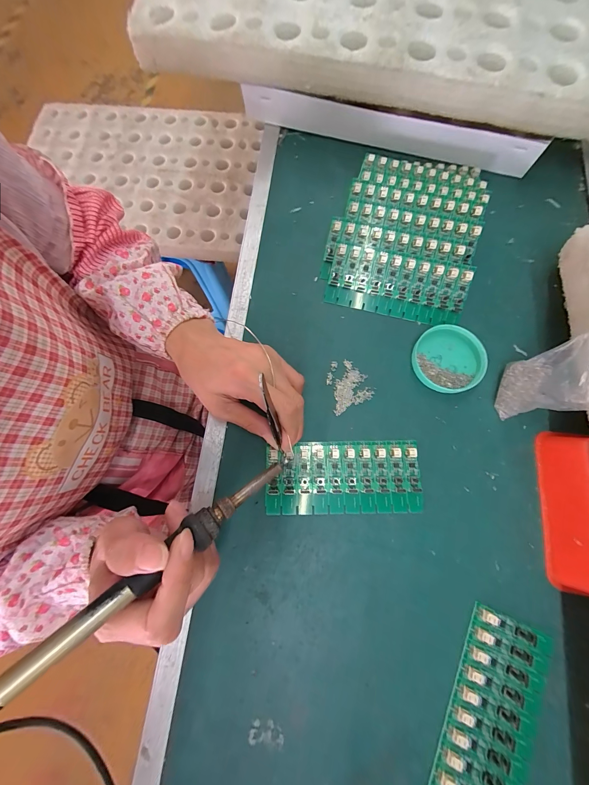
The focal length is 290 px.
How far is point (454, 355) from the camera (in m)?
0.277
